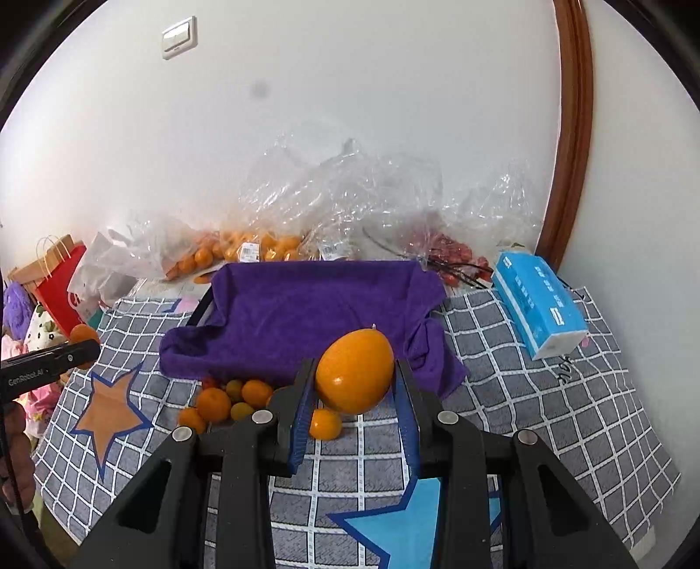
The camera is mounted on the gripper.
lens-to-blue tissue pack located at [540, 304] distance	0.274 m
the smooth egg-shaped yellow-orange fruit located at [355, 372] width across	0.036 m
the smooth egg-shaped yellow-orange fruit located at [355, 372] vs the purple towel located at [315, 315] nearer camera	the smooth egg-shaped yellow-orange fruit
